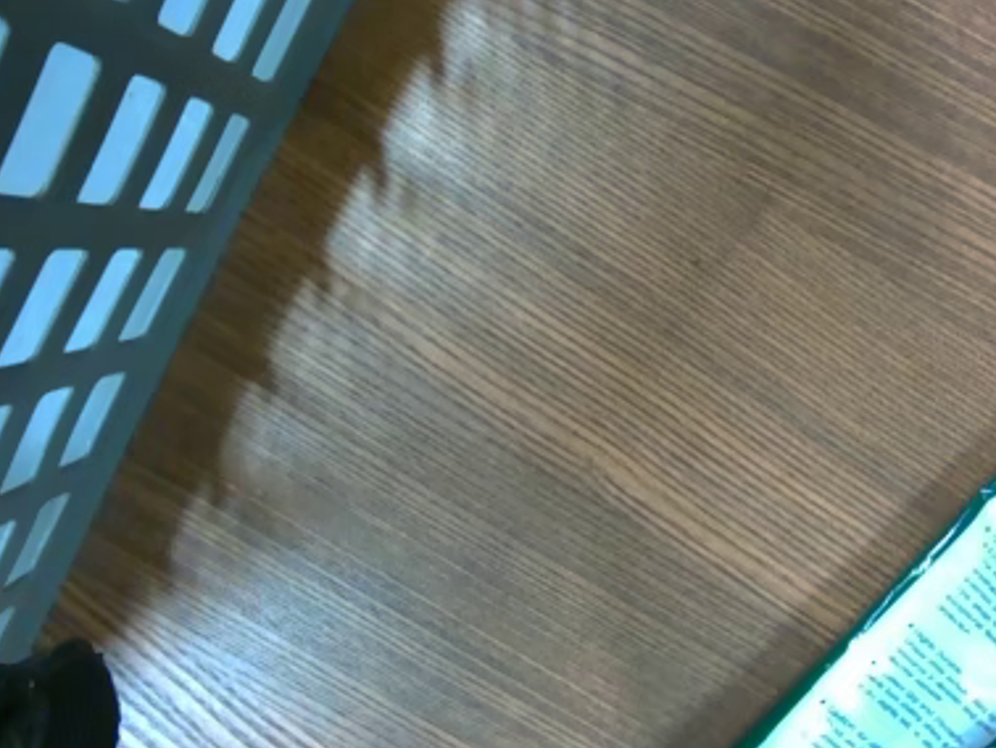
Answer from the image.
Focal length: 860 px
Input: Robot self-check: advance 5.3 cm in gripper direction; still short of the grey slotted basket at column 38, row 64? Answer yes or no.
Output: yes
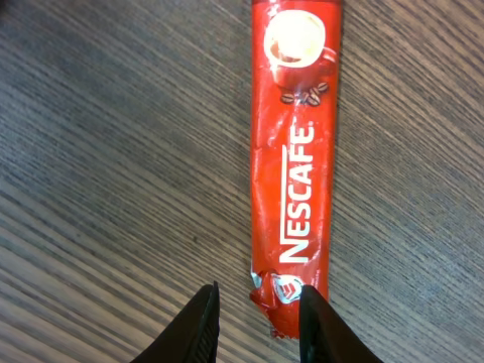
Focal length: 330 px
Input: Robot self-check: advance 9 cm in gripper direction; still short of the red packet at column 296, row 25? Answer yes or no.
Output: no
